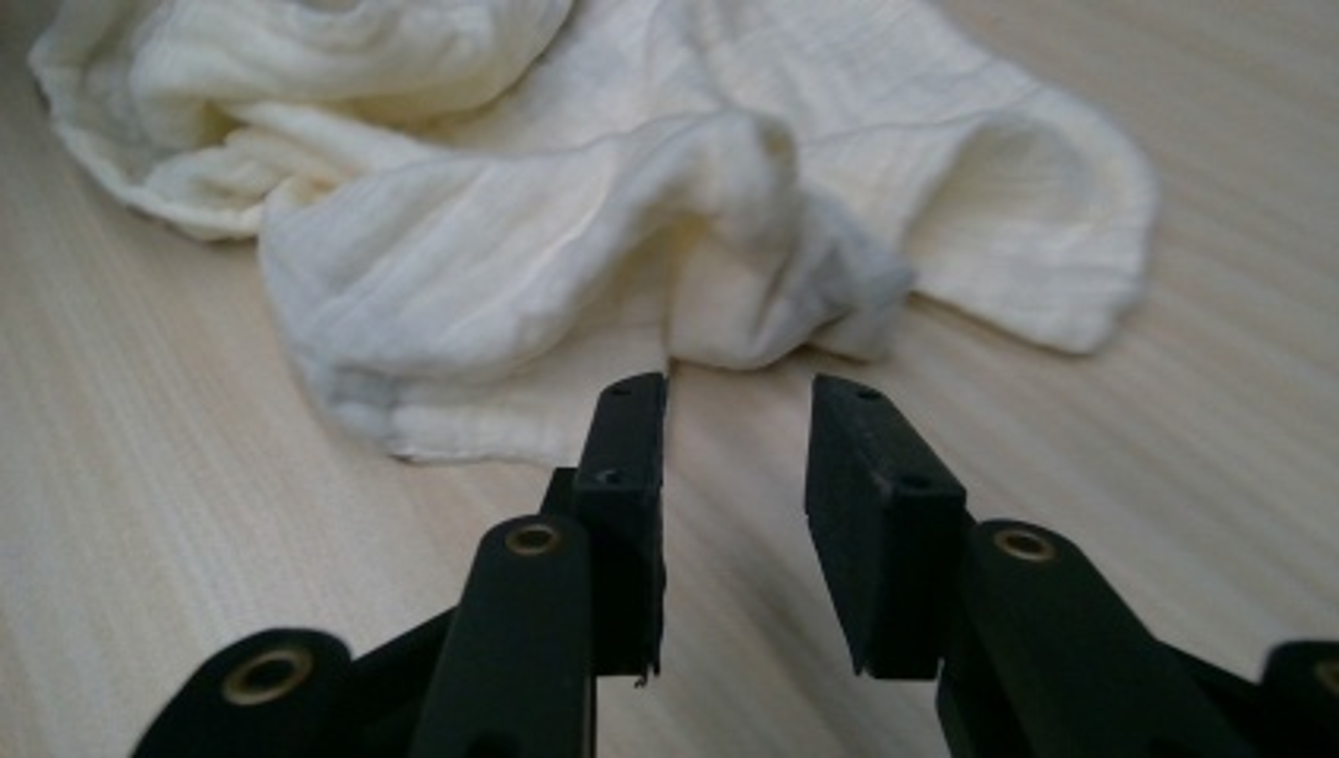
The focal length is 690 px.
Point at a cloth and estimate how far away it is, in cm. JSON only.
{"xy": [563, 194], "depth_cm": 13.8}
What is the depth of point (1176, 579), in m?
0.127
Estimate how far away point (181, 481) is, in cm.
15.0
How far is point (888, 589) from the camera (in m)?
0.072
